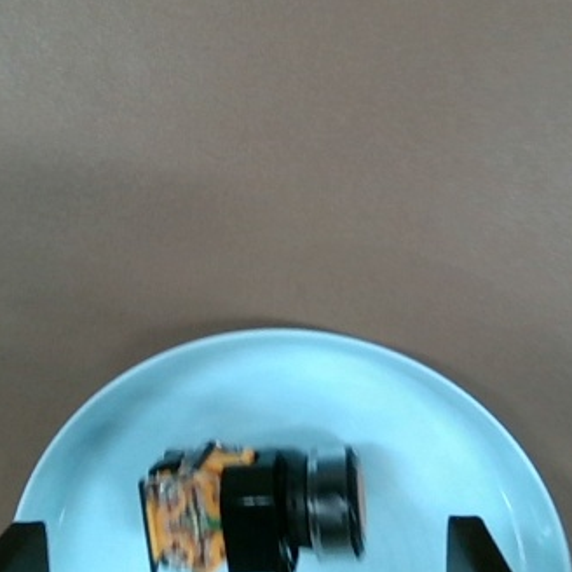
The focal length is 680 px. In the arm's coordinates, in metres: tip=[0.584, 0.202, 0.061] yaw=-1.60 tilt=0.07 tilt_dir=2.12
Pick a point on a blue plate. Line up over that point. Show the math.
Blue plate: pixel (429, 408)
Where the gripper would land: (272, 451)
Offset right in the image ≈ 0.052 m
Offset up in the image ≈ 0.010 m
Image right, in the arm's axes = (cos(yaw), sin(yaw)) = (cos(-1.60), sin(-1.60)) = (-0.029, -1.000)
Image up, in the arm's axes = (-sin(yaw), cos(yaw)) = (1.000, -0.029)
Move = offset right × image right + offset up × image up = 0.052 × (-0.029, -1.000) + 0.010 × (1.000, -0.029) = (0.008, -0.052) m
Goal = tip + move = (0.584, 0.202) + (0.008, -0.052) = (0.592, 0.150) m
Length of the move = √(0.008² + (-0.052)²) = 0.053 m
Lined up already (within 0.02 m)? 0.053 ≥ 0.02, so no
